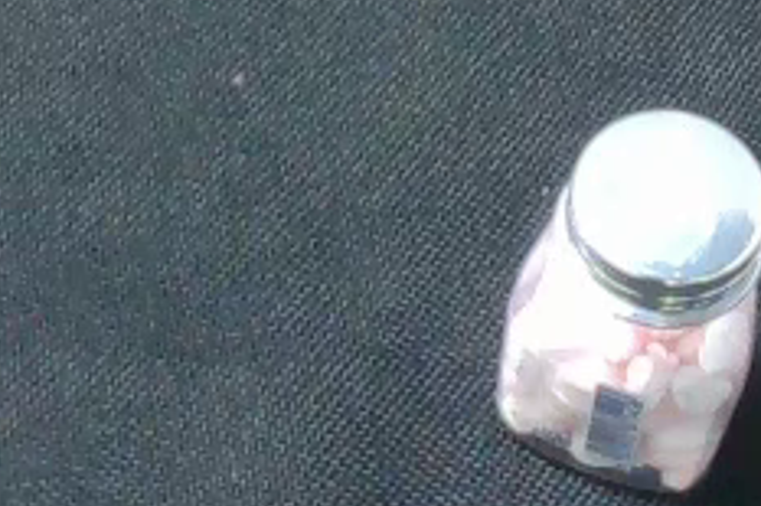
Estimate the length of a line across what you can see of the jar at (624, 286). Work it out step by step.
Real size ≈ 3.8 cm
Opposite edges: (532, 250), (754, 338)
Apparent size = √((754 - 532)² + (338 - 250)²) = 239 px
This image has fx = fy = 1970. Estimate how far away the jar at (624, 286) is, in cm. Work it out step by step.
Depth = focal length × real size / apparent size = 1970 × 3.8 / 239 = 31.3 cm
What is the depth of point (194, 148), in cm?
40.6
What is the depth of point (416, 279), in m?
0.390
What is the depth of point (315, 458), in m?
0.371
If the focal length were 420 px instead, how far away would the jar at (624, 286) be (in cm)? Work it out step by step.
Depth = focal length × real size / apparent size = 420 × 3.8 / 239 = 6.7 cm
